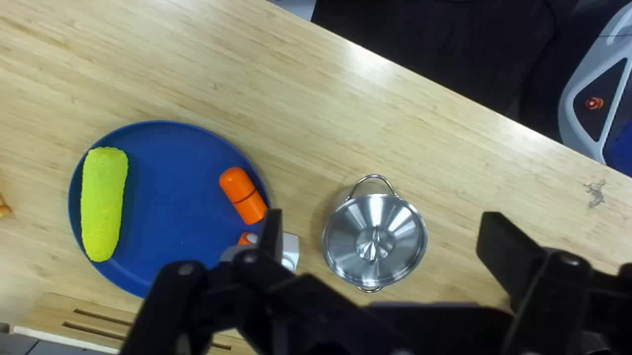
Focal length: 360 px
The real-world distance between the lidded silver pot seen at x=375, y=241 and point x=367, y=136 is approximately 12.5 cm.
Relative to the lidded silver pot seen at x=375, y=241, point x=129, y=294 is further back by 9.0 cm.
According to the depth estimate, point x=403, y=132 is 43.5 cm from the camera.
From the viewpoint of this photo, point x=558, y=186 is 46.6 cm away.
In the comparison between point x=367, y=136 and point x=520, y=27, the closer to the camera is point x=367, y=136.
